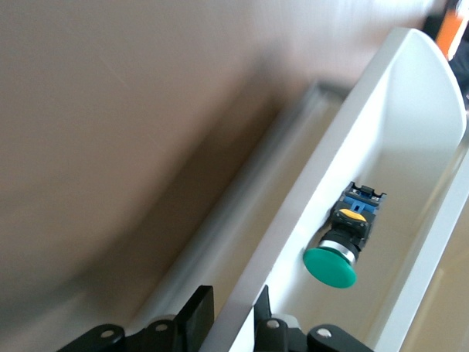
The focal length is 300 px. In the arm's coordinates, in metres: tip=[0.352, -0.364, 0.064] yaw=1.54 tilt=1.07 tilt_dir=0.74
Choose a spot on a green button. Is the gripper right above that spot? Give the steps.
Green button: at (325, 263)
Going straight down, the gripper lands at: (149, 239)
Offset right in the picture ≈ 0.067 m
Offset up in the picture ≈ -0.019 m
Picture right, in the arm's axes = (cos(yaw), sin(yaw)) = (cos(1.54), sin(1.54)) = (0.031, 1.000)
Picture up, in the arm's axes = (-sin(yaw), cos(yaw)) = (-1.000, 0.031)
Move = offset right × picture right + offset up × picture up = 0.067 × (0.031, 1.000) + (-0.019) × (-1.000, 0.031) = (0.021, 0.066) m
Target = tip + move = (0.352, -0.364) + (0.021, 0.066) = (0.373, -0.298) m
Distance to move = √(0.021² + 0.066²) = 0.069 m
Lined up (within 0.02 m)? 0.069 ≥ 0.02, so no
